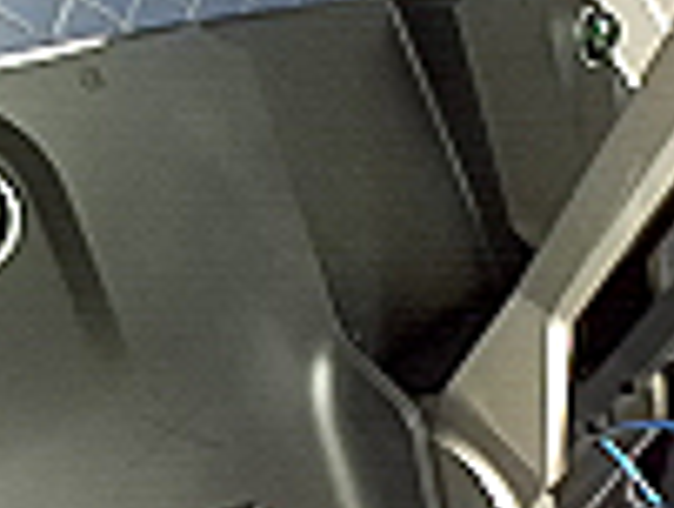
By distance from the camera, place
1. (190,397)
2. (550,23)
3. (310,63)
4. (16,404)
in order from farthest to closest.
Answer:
(550,23), (310,63), (190,397), (16,404)

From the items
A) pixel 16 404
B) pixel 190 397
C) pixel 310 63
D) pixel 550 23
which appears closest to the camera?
pixel 16 404

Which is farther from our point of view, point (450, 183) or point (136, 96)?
point (450, 183)

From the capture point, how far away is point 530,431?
303mm

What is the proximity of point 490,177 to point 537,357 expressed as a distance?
0.224 metres

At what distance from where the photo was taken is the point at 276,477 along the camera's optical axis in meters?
0.328

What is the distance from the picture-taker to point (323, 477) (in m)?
0.347

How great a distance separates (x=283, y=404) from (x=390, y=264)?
0.461 ft

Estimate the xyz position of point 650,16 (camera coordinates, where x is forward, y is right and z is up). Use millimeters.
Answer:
(1089, 558, 421)

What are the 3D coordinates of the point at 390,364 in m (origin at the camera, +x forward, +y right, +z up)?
(0.408, 0.037, -0.076)

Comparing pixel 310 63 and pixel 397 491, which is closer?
pixel 397 491

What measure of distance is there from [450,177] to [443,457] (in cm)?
23.3

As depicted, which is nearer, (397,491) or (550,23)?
(397,491)

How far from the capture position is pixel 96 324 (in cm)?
27.0

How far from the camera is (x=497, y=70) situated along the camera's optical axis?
488 millimetres

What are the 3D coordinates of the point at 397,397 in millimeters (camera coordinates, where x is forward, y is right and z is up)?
(338, 34, -82)

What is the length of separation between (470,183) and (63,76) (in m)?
0.326

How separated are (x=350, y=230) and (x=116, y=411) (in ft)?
0.649

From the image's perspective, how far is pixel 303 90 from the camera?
41.5cm

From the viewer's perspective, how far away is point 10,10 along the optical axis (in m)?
0.506

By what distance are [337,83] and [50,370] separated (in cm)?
27.8

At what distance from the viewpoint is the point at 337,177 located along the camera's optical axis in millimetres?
414

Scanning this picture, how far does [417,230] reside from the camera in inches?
17.82
